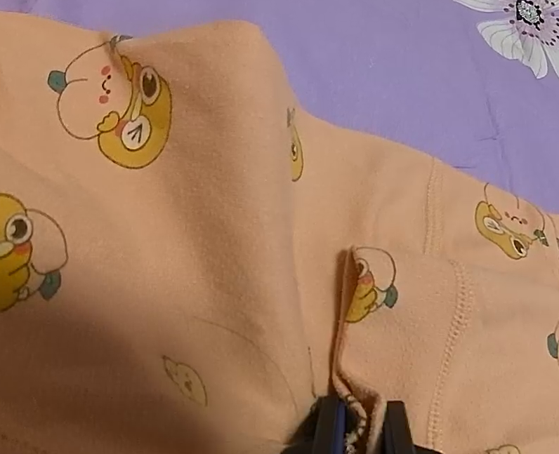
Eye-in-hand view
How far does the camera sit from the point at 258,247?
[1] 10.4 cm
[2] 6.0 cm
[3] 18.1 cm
[1]
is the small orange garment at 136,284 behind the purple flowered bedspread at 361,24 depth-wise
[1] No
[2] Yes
[1]
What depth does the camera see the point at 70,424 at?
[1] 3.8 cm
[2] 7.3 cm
[2]
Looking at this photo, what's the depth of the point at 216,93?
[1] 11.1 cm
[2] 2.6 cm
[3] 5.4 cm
[1]
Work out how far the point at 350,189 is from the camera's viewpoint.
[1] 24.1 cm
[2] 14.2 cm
[2]
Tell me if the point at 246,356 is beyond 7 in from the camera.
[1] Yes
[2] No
[2]
